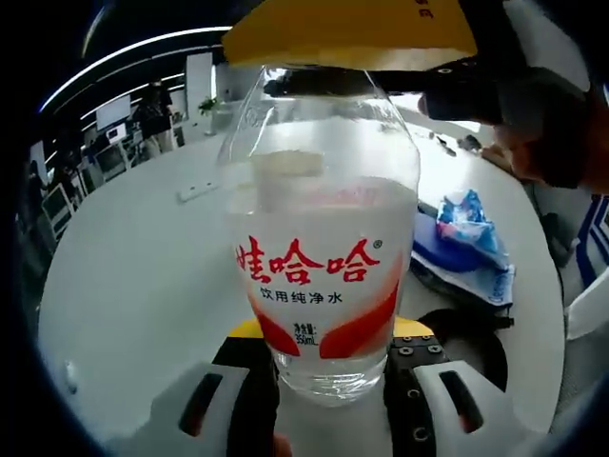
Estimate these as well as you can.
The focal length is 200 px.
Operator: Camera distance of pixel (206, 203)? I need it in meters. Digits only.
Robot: 0.266
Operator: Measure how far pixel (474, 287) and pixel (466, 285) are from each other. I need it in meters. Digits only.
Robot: 0.011
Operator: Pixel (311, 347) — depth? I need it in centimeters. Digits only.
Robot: 6.2
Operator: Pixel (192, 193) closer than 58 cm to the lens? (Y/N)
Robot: Y
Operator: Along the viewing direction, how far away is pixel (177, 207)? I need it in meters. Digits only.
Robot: 0.257
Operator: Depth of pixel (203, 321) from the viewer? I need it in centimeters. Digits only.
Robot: 12.8
